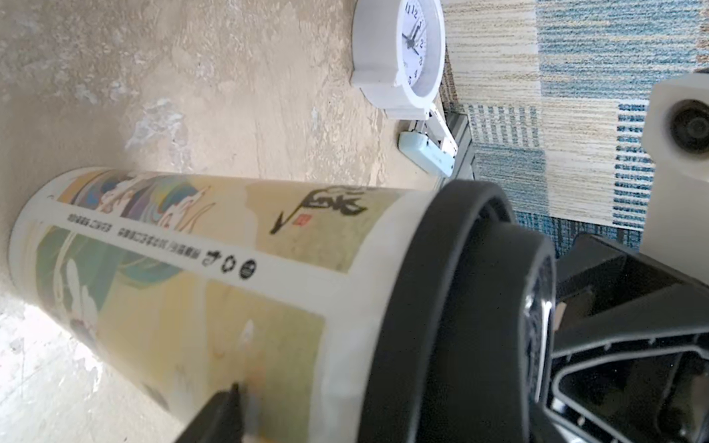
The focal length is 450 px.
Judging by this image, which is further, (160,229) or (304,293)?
(160,229)

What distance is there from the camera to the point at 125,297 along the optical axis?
4.87 inches

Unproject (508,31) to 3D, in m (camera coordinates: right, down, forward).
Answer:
(0.178, -0.207, 0.492)

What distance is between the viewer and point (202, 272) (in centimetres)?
10.7

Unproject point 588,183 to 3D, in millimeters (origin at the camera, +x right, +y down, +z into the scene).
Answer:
(317, -50, 594)

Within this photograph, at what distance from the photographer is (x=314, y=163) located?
0.996 ft

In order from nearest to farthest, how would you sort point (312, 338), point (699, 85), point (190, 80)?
point (312, 338) < point (699, 85) < point (190, 80)

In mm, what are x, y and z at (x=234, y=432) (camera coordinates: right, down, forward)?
(-23, 38, 96)

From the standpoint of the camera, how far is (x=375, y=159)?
1.202 feet

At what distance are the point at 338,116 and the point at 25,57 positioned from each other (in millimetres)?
189

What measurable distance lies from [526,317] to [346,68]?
0.26 metres

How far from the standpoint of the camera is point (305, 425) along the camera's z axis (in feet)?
0.28

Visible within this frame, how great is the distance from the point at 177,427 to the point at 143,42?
17.5 centimetres

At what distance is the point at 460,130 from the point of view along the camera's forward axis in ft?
1.95

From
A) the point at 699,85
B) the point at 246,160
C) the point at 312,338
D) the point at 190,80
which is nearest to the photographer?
the point at 312,338

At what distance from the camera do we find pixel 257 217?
0.359 ft

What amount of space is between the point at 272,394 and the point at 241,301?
0.02 m

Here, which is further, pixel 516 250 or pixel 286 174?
pixel 286 174

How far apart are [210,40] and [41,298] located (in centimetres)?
12.6

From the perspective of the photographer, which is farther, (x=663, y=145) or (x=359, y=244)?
(x=663, y=145)

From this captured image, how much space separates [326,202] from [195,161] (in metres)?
0.14

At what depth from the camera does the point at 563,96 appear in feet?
1.70

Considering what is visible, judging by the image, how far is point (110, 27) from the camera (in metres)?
0.18
